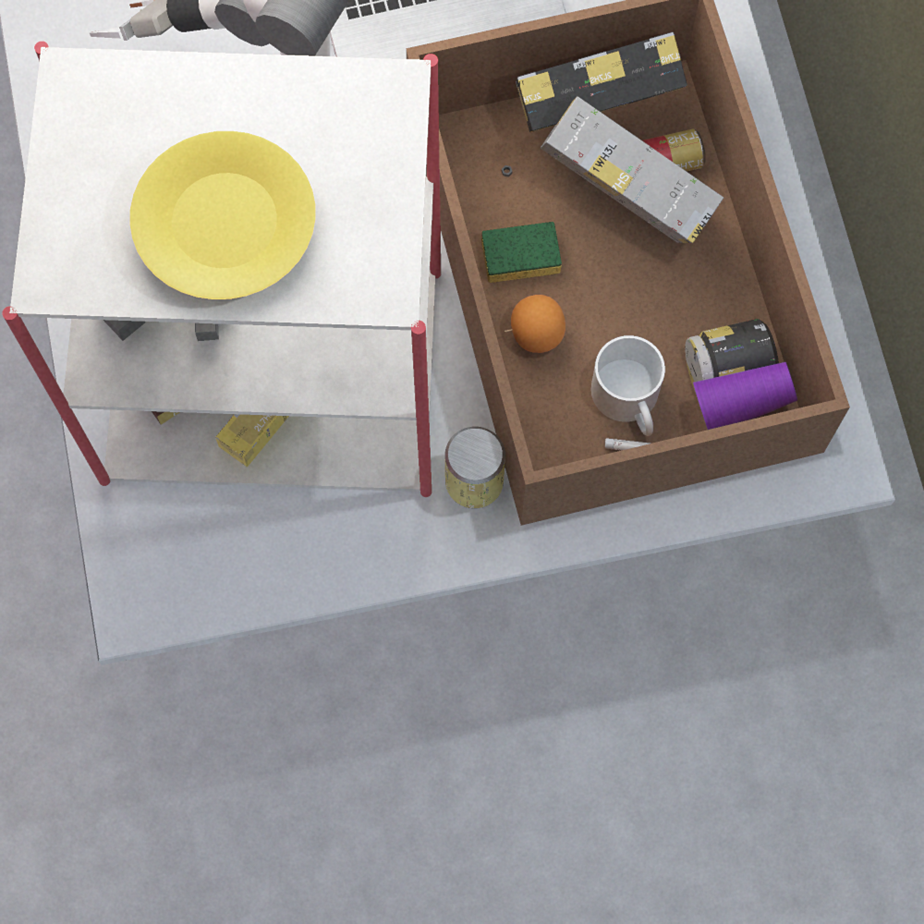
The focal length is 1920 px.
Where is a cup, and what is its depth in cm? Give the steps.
Pixel: (745, 395)
Opposite edges: (700, 406), (792, 384)
Apparent span = √((792 − 700)² + (406 − 384)²) = 95 px
True span ≈ 11.4 cm
Depth = focal length × true span / apparent span = 1920 × 11.4 / 95 = 230.4 cm
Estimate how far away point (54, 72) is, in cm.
200.0
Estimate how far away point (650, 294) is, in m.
2.513
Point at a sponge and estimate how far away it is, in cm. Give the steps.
Pixel: (521, 251)
Opposite edges: (484, 257), (558, 247)
Apparent span = √((558 − 484)² + (257 − 247)²) = 75 px
True span ≈ 9.8 cm
Depth = focal length × true span / apparent span = 1920 × 9.8 / 75 = 250.9 cm
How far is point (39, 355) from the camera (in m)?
2.017
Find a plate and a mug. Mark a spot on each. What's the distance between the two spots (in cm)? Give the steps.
Plate: at (222, 214), depth ≈ 194.4 cm
Mug: at (628, 381), depth ≈ 247.0 cm
Difference in the image plane ≈ 48.1 cm
Depth difference = 247.0 − 194.4 = 52.6 cm
Straight-line distance = √(difference in the image plane² + depth difference²) = √(48.1² + 52.6²) = 71.3 cm
